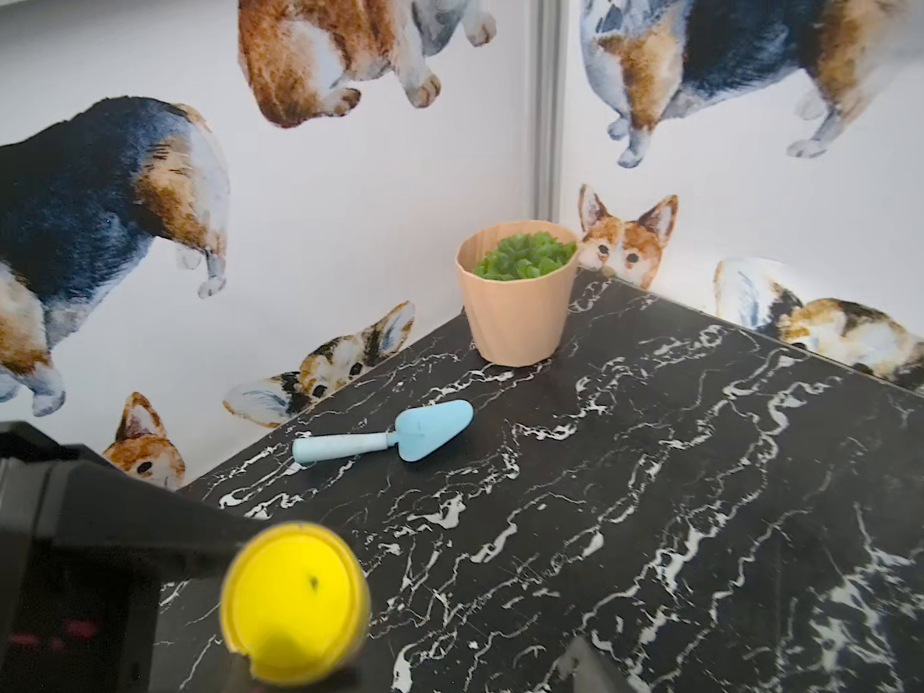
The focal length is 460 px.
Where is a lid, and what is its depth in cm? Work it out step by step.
Location: (294, 607)
Endpoints: (228, 648), (358, 561)
Size in the image = √((358 - 228)² + (648 - 561)²) = 156 px
Real size ≈ 3.2 cm
Distance = focal length × real size / size in the image = 460 × 3.2 / 156 = 9.4 cm
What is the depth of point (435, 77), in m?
0.522
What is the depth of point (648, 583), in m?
0.359
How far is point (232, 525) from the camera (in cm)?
12.8
